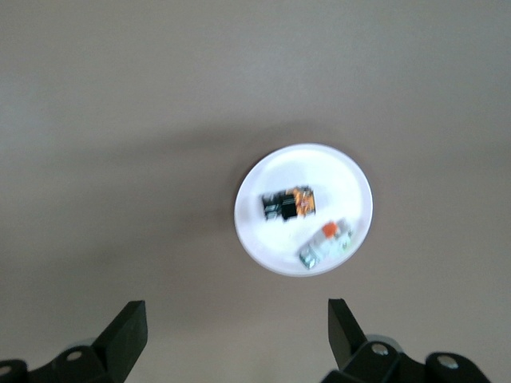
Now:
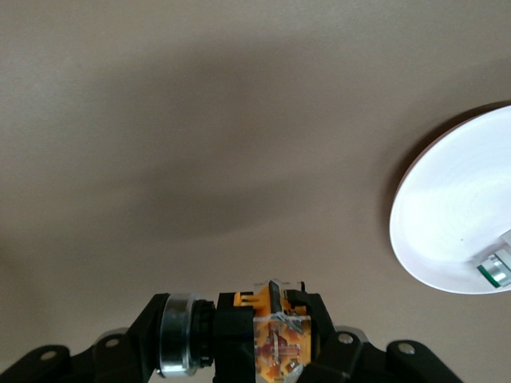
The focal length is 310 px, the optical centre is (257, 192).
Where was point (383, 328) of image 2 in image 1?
[246, 309]
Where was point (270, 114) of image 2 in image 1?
[160, 139]
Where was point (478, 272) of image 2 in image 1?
[301, 259]
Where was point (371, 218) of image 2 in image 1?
[228, 216]
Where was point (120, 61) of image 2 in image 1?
[67, 98]
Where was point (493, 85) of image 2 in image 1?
[290, 135]
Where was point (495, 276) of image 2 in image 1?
[306, 259]
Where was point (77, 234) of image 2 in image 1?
[14, 215]
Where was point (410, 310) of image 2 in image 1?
[264, 293]
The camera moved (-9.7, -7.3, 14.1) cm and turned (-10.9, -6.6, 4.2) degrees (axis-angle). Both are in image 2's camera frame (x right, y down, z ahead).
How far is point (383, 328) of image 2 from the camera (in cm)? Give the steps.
Match in image 1: (246, 309)
Lens distortion: small
Without the rotation = (246, 309) rotated by (10.9, 6.6, -4.2) degrees = (288, 245)
Parallax in x = 288 − 383 = -95 px
Pixels from centre = 288 − 257 = 31 px
Depth = (focal length × move right − pixels from centre × move ahead) ÷ parallax = (310 × (-9.7) − 31 × 14.1) ÷ (-95) = (-3007 − 437.1) ÷ (-95) = -3444.1 ÷ (-95) = 36.3 cm
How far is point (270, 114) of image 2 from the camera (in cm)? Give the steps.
Match in image 1: (160, 139)
Lens distortion: small
Without the rotation = (160, 139) rotated by (10.9, 6.6, -4.2) degrees = (188, 84)
Parallax in x = 188 − 270 = -82 px
Pixels from centre = 188 − 257 = -69 px
Depth = (focal length × move right − pixels from centre × move ahead) ÷ parallax = (310 × (-9.7) − (-69) × 14.1) ÷ (-82) = (-3007 − (-972.9)) ÷ (-82) = -2034.1 ÷ (-82) = 24.8 cm
